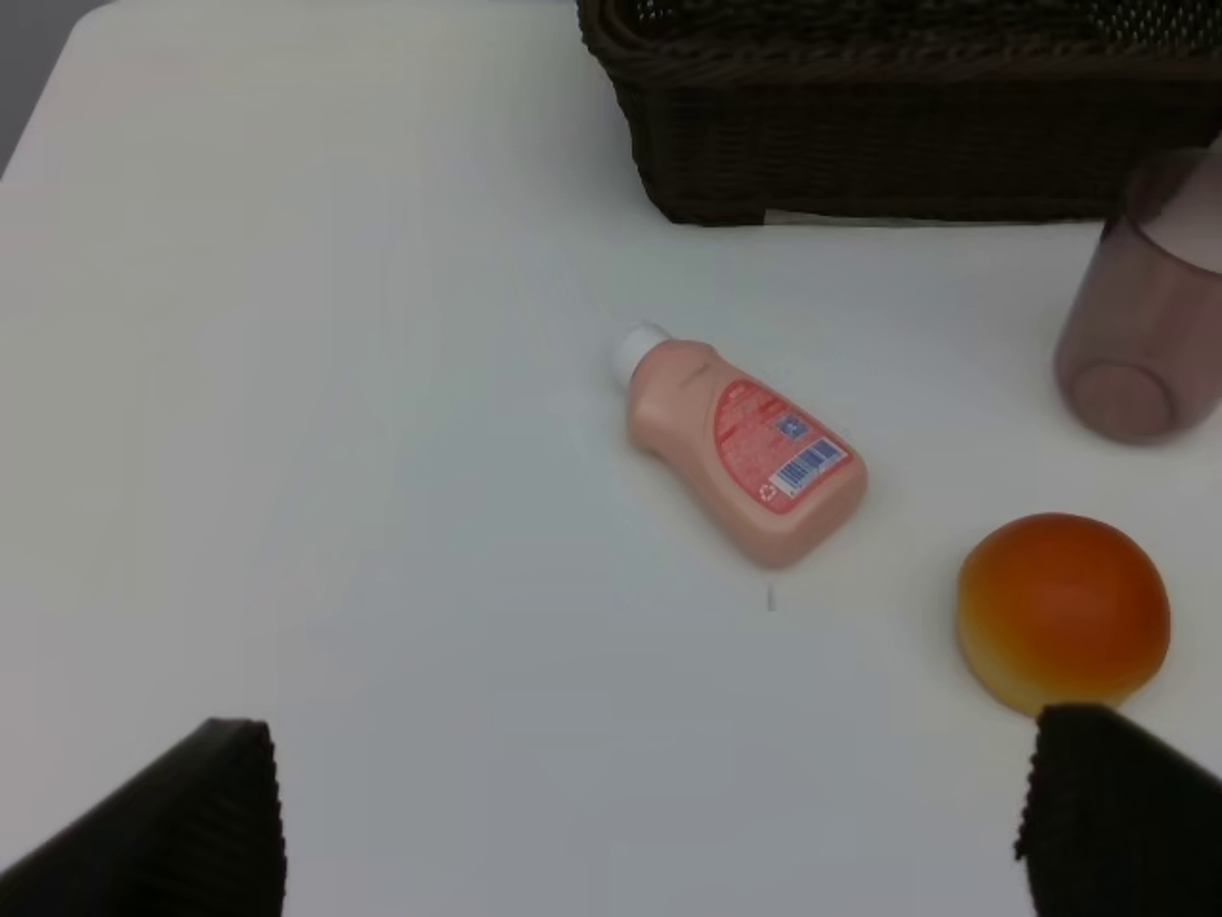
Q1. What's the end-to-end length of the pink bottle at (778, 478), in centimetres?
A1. 11.2

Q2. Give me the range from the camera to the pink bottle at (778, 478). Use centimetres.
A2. 40.6

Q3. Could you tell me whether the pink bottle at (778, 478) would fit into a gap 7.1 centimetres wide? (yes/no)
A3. yes

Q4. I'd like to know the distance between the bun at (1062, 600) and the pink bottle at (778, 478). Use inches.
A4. 3.9

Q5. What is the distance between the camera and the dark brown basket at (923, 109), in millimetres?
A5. 466

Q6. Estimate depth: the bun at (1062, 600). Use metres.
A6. 0.364

